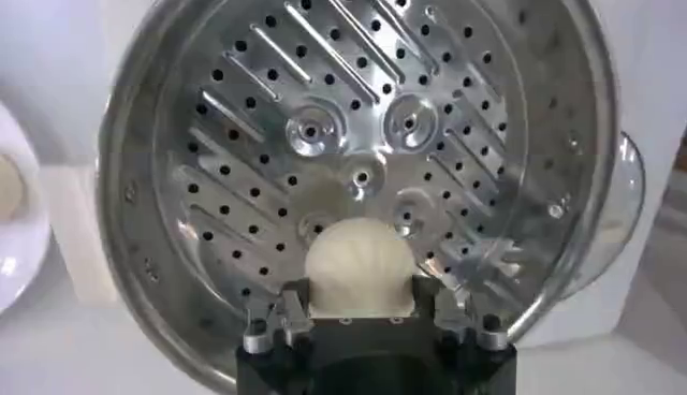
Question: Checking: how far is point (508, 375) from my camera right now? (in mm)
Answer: 110 mm

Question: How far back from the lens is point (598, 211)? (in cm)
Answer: 23.2 cm

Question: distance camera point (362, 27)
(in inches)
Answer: 8.8 in

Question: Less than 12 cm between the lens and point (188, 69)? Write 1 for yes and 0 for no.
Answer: 0

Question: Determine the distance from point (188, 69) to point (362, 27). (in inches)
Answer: 4.3 in

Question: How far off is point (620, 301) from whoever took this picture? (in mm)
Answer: 615 mm

